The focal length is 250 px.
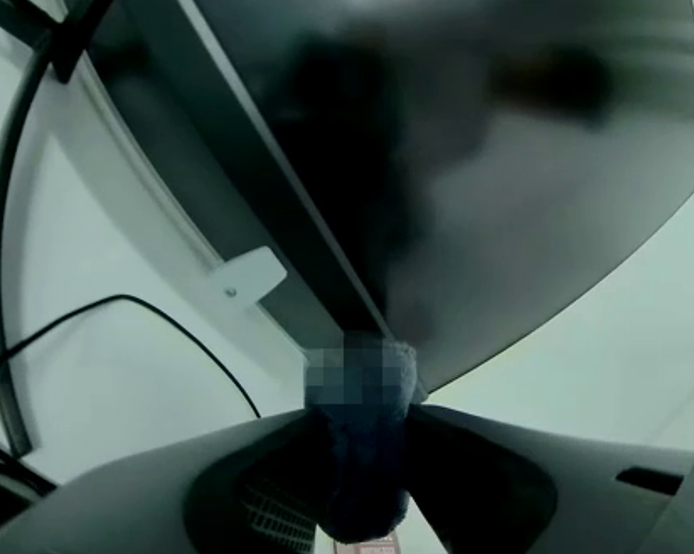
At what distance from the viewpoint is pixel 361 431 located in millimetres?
92

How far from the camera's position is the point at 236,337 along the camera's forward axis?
8.20 inches

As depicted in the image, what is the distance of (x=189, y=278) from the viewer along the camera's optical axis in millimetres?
184

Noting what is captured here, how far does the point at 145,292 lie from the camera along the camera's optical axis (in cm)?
13.9

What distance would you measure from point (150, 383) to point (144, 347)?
21 millimetres

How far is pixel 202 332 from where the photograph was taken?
173 mm

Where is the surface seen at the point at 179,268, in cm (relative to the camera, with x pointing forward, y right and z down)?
(17.8, -12.9, -0.7)

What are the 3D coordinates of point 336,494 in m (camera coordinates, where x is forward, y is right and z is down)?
(0.089, -0.006, 0.094)

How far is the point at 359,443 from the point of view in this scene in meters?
0.092

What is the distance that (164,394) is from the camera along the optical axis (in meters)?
0.118

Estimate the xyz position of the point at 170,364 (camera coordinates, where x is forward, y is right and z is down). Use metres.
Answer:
(0.133, -0.106, 0.052)

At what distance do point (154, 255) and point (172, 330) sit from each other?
2.21 inches

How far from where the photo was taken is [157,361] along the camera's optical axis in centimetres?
12.5

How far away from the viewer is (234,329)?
21.2cm
